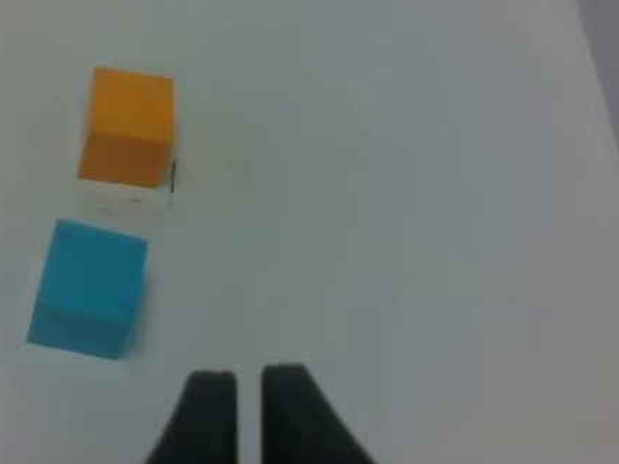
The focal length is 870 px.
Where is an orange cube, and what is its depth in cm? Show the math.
Location: (129, 122)
Endpoints: (123, 184), (139, 72)
Size in pixels = √((139 - 123)² + (184 - 72)²) = 113 px
Actual size ≈ 5.6 cm
Distance = focal length × actual size / size in pixels = 870 × 5.6 / 113 = 43.1 cm
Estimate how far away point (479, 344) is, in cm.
44.6
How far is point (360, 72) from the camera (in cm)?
54.5
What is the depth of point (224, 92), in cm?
50.1
